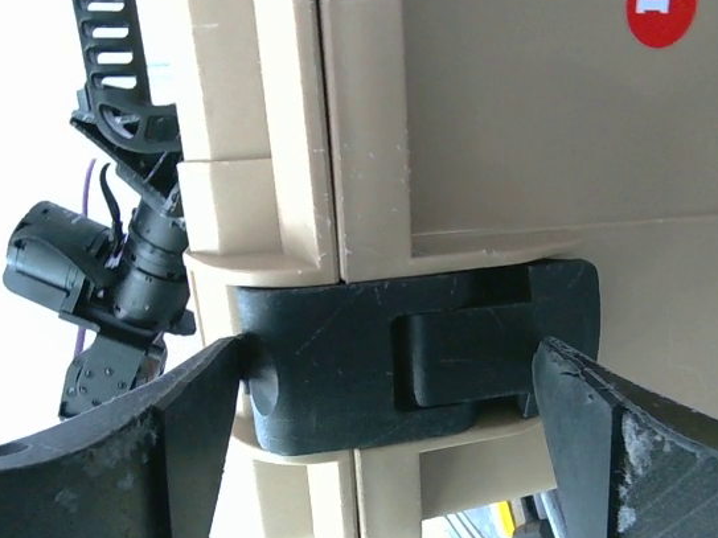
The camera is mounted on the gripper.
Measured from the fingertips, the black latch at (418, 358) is 1.3 centimeters away.
